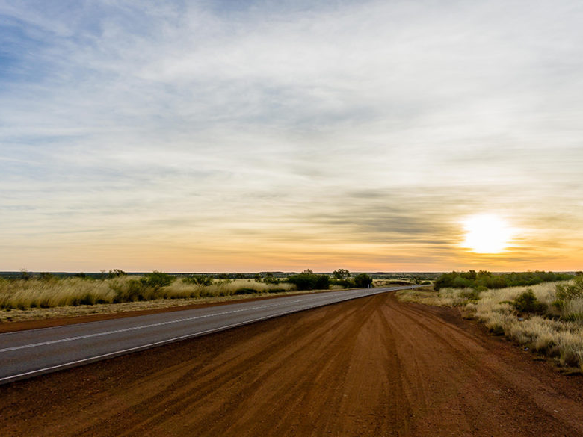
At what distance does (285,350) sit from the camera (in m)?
11.7

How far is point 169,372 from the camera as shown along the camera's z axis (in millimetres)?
8915

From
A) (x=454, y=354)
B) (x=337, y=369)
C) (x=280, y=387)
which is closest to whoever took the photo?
(x=280, y=387)

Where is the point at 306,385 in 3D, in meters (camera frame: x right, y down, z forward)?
(0.27, 3.22, 8.07)

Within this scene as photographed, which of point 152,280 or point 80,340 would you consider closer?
point 80,340

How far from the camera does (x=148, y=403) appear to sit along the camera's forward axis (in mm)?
6834

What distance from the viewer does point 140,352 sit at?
10863mm

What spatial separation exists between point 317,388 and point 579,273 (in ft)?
79.7

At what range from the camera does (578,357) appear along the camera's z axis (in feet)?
33.5

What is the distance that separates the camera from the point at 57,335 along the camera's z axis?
1330cm

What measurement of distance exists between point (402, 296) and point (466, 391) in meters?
37.7

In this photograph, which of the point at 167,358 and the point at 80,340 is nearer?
the point at 167,358

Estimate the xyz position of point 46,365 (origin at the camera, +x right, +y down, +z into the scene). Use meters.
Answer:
(-5.37, 3.24, 9.14)

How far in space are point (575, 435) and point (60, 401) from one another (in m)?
7.84

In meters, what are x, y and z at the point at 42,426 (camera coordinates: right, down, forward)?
(-3.49, 2.92, 5.86)

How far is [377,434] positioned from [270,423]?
59.1 inches

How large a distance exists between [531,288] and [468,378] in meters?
21.8

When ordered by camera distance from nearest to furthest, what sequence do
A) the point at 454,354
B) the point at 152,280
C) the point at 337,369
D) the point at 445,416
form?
1. the point at 445,416
2. the point at 337,369
3. the point at 454,354
4. the point at 152,280

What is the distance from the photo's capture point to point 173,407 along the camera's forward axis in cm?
667

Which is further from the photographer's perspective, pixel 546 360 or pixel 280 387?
pixel 546 360

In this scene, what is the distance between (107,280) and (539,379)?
32.9m

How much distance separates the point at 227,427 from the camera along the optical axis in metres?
5.85

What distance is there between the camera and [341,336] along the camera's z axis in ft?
48.1
